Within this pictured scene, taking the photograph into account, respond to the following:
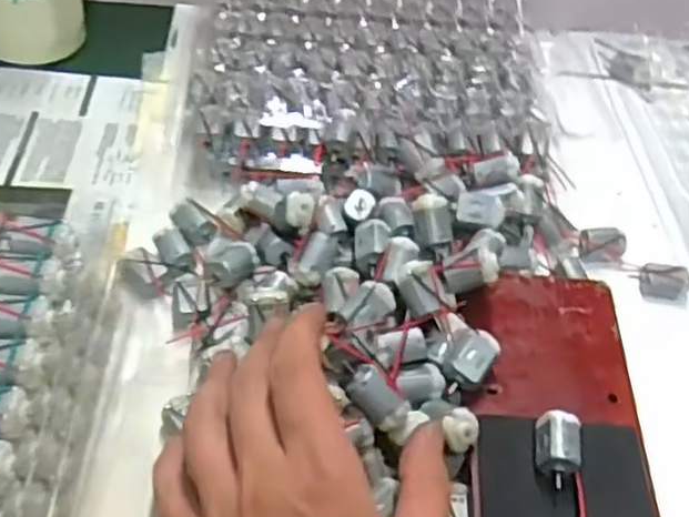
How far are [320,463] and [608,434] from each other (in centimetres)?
14.5

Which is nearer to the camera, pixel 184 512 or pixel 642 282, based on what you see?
pixel 184 512

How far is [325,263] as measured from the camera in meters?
0.407

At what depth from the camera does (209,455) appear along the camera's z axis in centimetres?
30.9

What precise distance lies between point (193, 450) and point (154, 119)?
281mm

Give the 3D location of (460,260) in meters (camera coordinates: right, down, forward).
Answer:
(0.060, 0.001, 0.399)

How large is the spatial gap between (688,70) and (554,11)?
11.5cm

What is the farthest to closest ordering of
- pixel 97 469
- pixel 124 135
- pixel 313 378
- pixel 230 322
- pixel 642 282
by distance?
pixel 124 135 → pixel 642 282 → pixel 230 322 → pixel 97 469 → pixel 313 378

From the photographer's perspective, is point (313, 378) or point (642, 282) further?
point (642, 282)

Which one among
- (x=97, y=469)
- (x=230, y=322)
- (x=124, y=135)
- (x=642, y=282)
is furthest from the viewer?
(x=124, y=135)

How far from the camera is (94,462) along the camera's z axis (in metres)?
0.366

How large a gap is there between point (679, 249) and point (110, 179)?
1.184ft

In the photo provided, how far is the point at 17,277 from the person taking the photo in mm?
344

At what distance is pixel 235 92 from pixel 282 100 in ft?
0.095

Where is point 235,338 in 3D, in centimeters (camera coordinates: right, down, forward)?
(-5.3, 3.9, 38.3)

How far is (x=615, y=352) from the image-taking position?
395 millimetres

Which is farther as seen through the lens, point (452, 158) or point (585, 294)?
point (452, 158)

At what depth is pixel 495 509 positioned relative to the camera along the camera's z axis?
13.32 inches

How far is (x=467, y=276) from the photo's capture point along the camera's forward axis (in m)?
0.393

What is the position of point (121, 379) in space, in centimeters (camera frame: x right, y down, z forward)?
(-11.2, 6.1, 39.7)

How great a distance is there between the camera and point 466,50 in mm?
538

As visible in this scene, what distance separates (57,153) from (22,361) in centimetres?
21.9

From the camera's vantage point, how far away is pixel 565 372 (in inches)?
15.22
